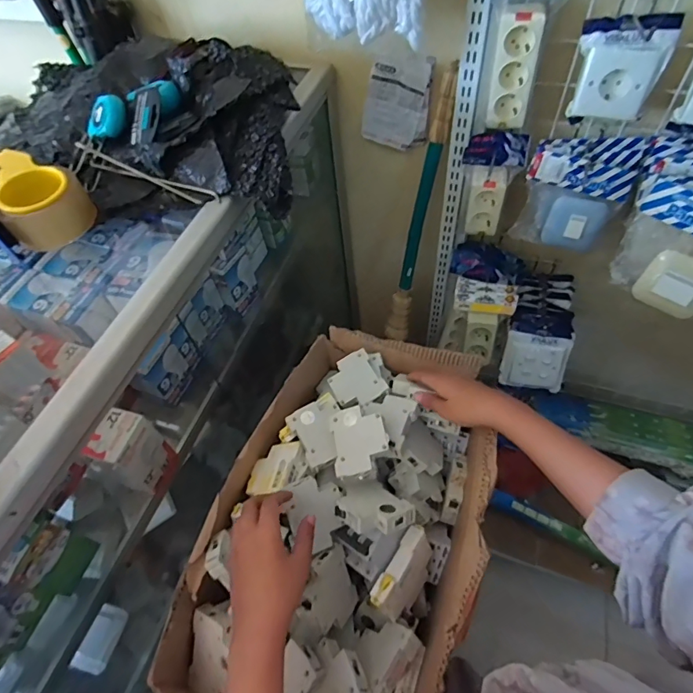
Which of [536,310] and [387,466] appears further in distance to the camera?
[536,310]

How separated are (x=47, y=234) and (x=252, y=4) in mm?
569

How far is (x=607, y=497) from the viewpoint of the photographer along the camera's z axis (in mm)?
391

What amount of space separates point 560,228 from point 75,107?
0.759 m

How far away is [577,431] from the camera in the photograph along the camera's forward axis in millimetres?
1245

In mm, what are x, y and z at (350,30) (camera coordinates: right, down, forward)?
(5, -435, 596)

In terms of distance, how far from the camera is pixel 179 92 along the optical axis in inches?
24.18

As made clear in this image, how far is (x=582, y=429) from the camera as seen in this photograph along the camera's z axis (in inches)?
48.85

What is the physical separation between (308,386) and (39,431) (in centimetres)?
33.5

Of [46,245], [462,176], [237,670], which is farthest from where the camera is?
[462,176]

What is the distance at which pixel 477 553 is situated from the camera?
0.466m

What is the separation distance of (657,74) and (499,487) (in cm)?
95.7

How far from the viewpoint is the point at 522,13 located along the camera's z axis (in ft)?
1.859

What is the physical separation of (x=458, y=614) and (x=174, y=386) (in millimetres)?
463

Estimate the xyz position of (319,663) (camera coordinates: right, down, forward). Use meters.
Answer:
(-0.027, 0.316, 0.470)

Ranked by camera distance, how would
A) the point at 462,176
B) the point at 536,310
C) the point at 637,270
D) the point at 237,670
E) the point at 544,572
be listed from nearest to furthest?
1. the point at 237,670
2. the point at 637,270
3. the point at 462,176
4. the point at 536,310
5. the point at 544,572

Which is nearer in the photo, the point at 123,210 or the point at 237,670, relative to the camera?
the point at 237,670

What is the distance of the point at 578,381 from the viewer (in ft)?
4.349

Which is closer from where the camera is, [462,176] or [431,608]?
[431,608]

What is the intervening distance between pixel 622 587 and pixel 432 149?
695 millimetres

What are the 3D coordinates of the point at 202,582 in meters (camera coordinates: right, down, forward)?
(-0.152, 0.247, 0.487)

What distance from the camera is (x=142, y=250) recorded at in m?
0.620

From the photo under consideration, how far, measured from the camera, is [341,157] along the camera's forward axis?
0.930 metres
